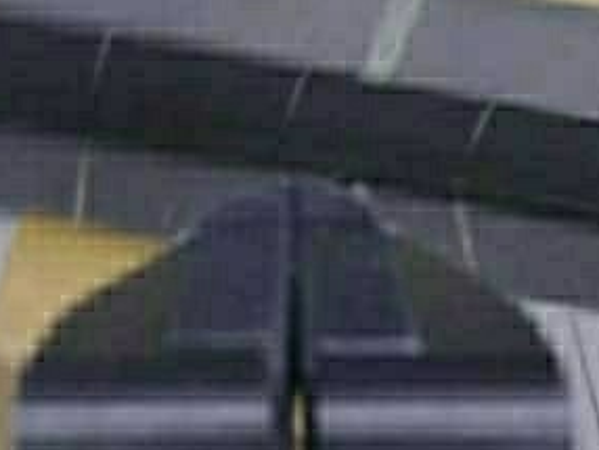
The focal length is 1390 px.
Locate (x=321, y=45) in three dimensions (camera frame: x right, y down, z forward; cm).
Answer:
(2.9, -24.2, 185.5)

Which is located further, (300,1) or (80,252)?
(300,1)

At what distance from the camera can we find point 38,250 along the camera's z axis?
48.11 inches

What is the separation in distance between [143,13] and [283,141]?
0.283 meters

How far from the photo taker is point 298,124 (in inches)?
76.46

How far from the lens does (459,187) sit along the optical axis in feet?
6.697

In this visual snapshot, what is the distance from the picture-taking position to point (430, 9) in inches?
71.84

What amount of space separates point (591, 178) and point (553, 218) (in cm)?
8.2

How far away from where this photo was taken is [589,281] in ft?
6.581

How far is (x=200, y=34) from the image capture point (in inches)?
72.29

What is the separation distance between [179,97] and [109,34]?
0.134 meters

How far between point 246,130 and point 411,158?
246 millimetres

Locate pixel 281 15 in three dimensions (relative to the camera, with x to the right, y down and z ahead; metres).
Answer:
(-0.024, -0.276, 1.822)

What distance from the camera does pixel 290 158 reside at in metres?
1.980

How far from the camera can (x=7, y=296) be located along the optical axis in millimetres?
1157

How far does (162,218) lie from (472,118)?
46.2cm

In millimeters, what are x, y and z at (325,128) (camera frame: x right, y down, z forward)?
(36, -136, 1952)

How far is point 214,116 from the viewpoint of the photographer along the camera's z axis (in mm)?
1926

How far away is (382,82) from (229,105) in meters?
0.213
